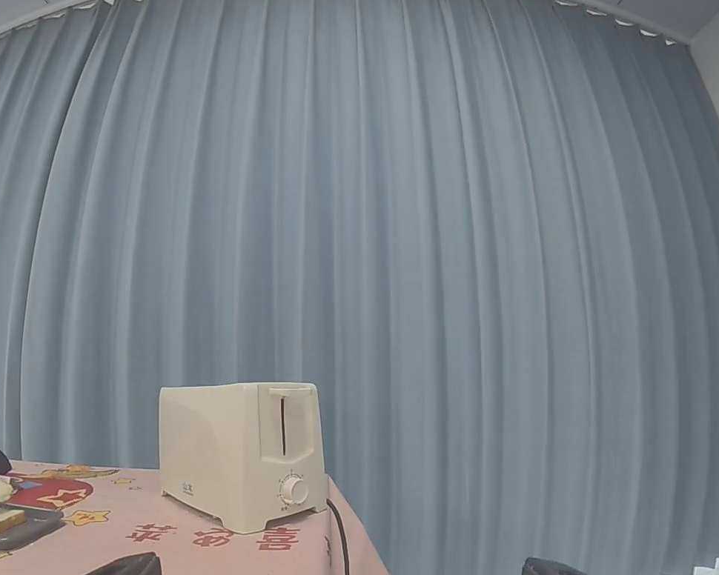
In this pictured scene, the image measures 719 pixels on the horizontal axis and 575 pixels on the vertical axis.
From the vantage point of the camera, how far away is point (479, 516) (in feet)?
3.564

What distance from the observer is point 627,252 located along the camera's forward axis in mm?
1363

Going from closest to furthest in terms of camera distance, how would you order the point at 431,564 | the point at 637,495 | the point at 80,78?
the point at 431,564 < the point at 637,495 < the point at 80,78

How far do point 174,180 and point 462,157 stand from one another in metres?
1.048

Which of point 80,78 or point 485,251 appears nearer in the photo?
point 485,251

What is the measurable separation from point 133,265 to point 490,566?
160.2 cm

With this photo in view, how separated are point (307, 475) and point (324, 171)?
115.8 centimetres

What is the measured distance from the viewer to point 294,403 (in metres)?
0.409

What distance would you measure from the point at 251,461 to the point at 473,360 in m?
1.006

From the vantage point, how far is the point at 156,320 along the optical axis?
46.88 inches

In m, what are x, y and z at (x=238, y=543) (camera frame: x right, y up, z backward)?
(-0.119, -0.246, -0.310)

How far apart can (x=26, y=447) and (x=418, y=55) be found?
2.129 m

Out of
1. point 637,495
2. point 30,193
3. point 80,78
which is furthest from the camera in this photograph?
point 80,78

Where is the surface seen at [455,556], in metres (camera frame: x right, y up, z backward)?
(0.334, -0.877, -1.058)

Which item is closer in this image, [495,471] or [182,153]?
[495,471]

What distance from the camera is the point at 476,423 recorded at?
3.870ft

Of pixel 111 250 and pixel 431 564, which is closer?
pixel 431 564

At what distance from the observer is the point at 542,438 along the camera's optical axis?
1.170m

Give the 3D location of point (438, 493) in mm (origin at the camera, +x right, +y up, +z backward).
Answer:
(261, -645, -1099)

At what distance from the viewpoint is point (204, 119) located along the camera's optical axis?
1397mm

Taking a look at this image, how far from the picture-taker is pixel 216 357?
116.4 centimetres

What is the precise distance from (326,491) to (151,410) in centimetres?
94.3

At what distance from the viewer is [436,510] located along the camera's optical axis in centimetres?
108.1
